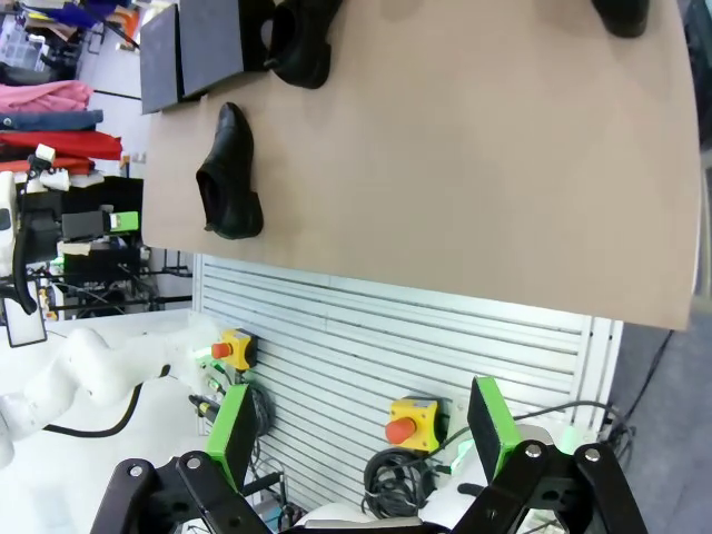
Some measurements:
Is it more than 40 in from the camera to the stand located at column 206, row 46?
No
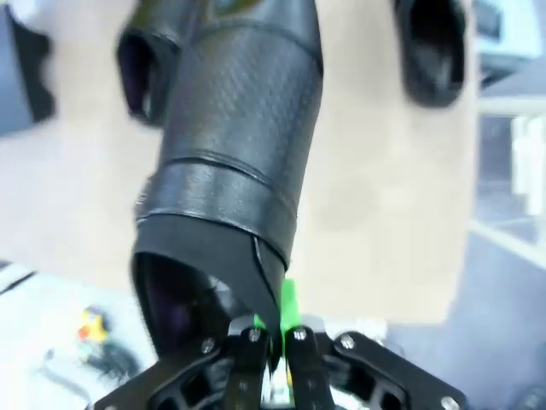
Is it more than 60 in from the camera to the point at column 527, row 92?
No
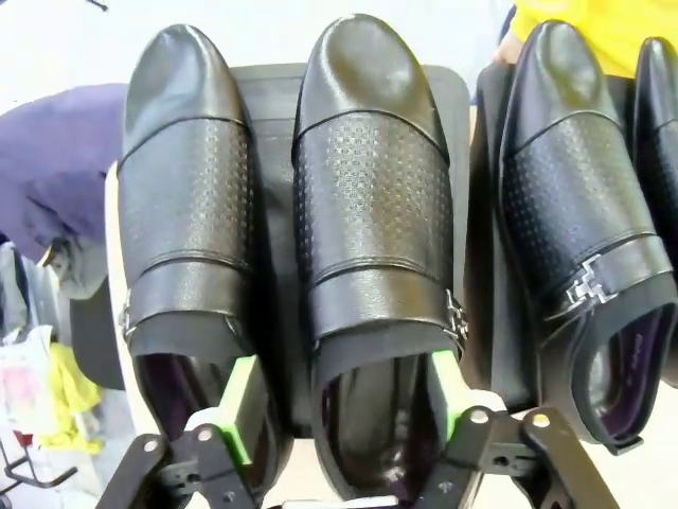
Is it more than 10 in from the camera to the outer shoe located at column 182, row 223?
No
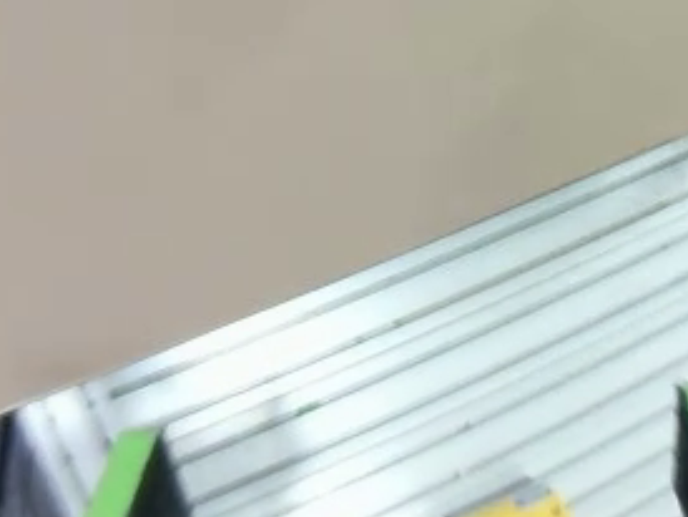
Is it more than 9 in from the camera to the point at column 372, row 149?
Yes
